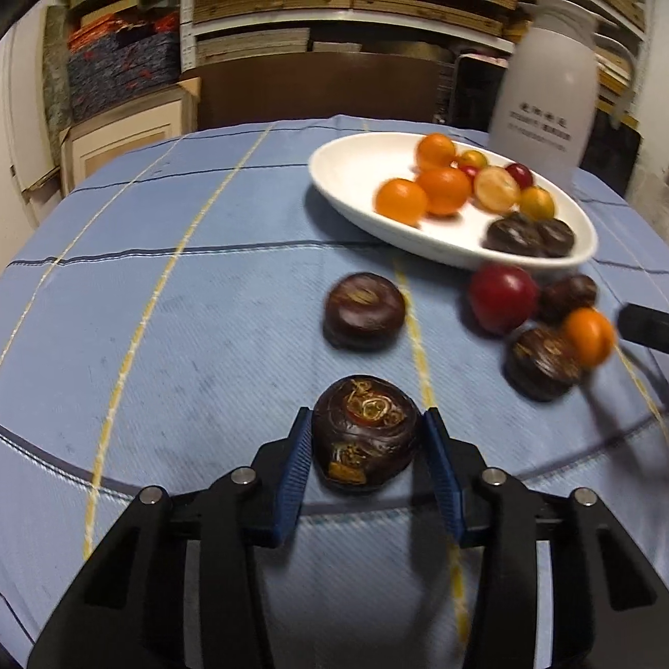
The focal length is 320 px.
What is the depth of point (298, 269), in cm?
19.0
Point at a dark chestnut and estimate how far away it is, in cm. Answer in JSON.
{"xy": [365, 421], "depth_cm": 10.8}
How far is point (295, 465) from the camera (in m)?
0.09
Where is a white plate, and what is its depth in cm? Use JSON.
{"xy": [347, 168], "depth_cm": 26.6}
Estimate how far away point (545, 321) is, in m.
0.18
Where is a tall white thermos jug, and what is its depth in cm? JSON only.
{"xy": [545, 107], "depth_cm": 26.3}
